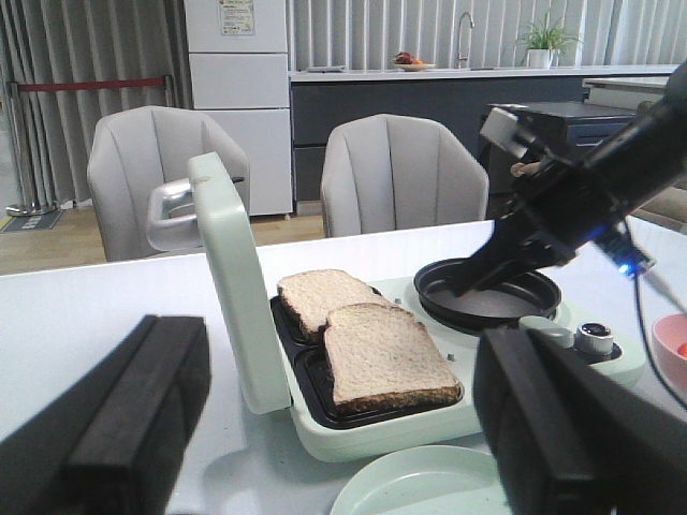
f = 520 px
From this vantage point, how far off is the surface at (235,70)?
122.8 in

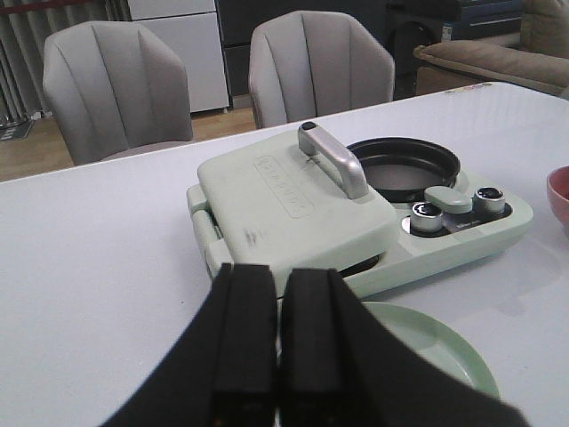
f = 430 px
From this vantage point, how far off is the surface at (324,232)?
16.3 in

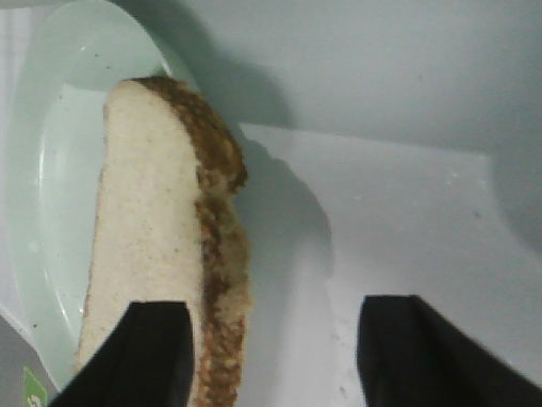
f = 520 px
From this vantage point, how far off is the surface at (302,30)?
6.3 in

